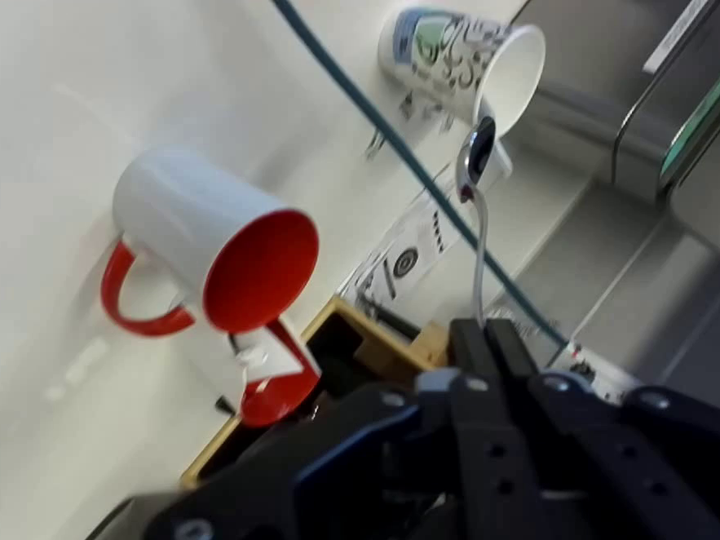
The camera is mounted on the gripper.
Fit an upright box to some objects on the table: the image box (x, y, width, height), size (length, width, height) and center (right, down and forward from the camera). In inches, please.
1. white and red mug: [100, 148, 219, 189], [4.8, 3.2, 4.2], [-4.2, -0.4, 15.7] in

